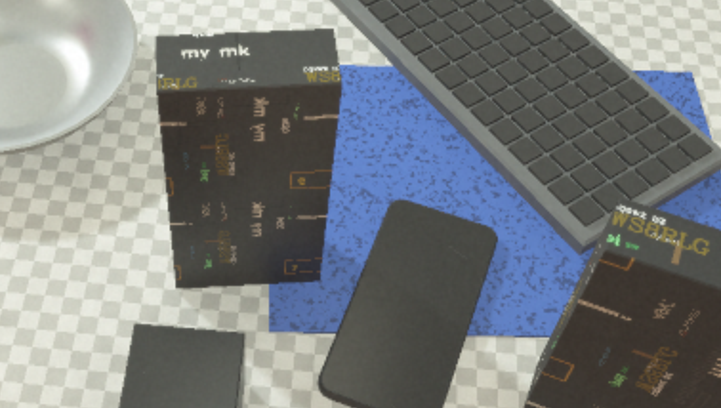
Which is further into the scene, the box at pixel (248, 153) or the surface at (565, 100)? surface at (565, 100)
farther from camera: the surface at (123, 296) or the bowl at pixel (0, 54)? bowl at pixel (0, 54)
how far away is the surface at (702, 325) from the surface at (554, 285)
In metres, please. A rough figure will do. 0.17
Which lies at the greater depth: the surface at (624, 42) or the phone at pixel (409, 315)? surface at (624, 42)
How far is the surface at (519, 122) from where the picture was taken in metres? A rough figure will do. 0.71
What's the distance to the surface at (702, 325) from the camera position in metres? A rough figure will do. 0.49
